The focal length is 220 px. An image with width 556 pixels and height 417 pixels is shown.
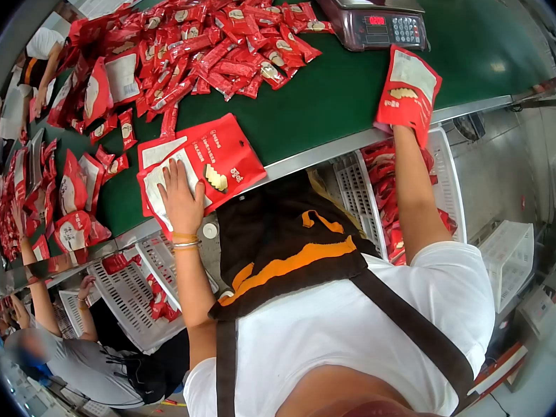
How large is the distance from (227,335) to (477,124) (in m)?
1.161

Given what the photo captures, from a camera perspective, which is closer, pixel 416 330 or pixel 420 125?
pixel 416 330

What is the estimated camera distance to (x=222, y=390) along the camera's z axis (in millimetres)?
179

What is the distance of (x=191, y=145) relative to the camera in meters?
0.453

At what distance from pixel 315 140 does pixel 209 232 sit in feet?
2.123

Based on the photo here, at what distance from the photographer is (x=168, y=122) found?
471mm

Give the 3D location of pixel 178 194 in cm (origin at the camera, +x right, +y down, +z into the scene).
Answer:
(-21.1, -2.9, 42.3)

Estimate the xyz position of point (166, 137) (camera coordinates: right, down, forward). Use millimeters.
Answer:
(-286, -180, 480)

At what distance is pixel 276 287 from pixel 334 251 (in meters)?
0.087

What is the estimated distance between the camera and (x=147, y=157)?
1.656 ft

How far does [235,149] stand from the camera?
429mm

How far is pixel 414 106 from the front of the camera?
0.398 meters

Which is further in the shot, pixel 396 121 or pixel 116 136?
pixel 116 136

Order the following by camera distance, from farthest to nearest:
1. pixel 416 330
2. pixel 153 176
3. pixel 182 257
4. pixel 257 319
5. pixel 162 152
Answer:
pixel 162 152 → pixel 153 176 → pixel 182 257 → pixel 257 319 → pixel 416 330

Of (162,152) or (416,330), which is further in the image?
(162,152)

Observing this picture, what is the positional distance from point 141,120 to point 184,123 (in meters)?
0.156

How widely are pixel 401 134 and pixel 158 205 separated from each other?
23.30 inches

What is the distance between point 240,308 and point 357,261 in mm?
159

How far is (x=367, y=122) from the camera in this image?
477mm

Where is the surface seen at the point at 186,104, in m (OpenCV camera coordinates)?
(-0.248, -0.278, 0.495)

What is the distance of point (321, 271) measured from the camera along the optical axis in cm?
24.3

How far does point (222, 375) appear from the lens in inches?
7.66

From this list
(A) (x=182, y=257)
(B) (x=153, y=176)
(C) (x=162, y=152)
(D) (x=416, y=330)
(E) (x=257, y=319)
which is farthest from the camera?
(C) (x=162, y=152)
